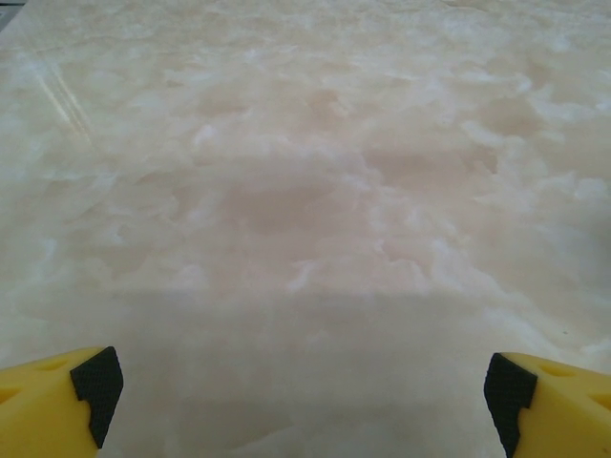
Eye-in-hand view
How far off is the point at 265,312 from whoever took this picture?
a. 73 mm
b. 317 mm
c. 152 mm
c.
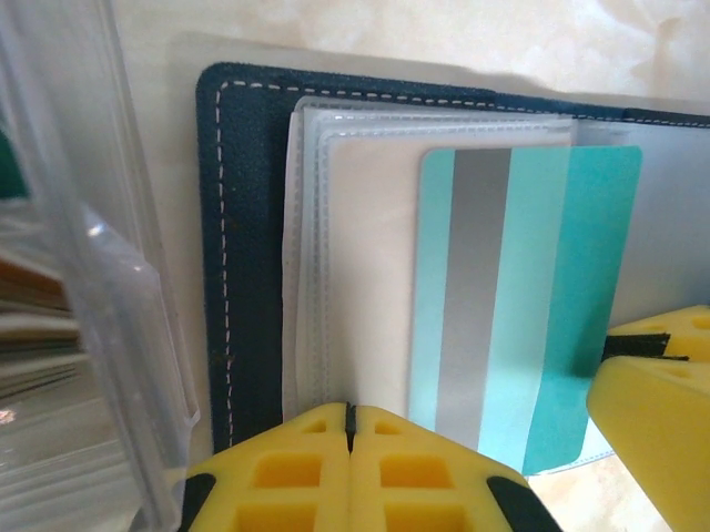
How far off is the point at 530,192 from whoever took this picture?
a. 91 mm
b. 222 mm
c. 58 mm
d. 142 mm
a.
